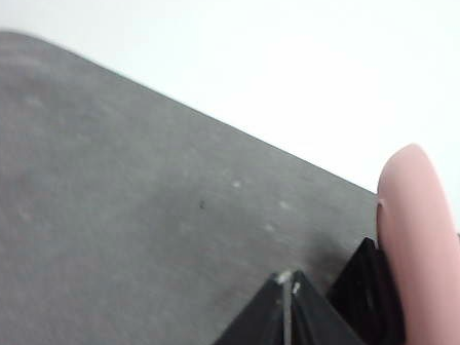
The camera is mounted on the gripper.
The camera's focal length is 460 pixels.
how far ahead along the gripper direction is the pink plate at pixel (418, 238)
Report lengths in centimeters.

Around 15.2 cm to go.

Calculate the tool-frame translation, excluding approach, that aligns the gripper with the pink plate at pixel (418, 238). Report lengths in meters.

The gripper should go 0.080 m to the right and 0.067 m down.

